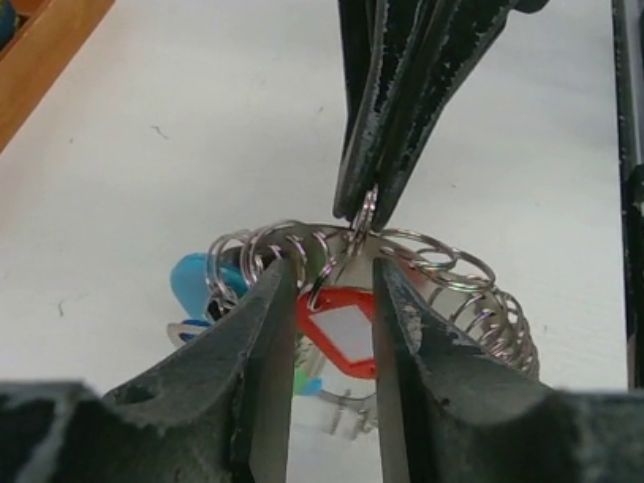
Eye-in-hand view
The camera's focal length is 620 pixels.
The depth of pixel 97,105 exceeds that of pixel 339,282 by eleven inches.
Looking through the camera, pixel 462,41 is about five inches away.
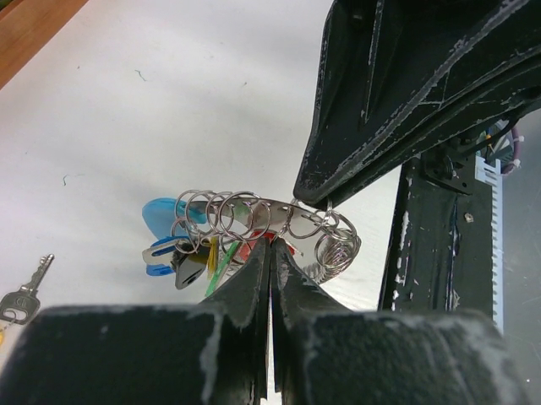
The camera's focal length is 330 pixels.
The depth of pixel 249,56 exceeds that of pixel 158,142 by three inches.
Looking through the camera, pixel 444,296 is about thirteen inches away.
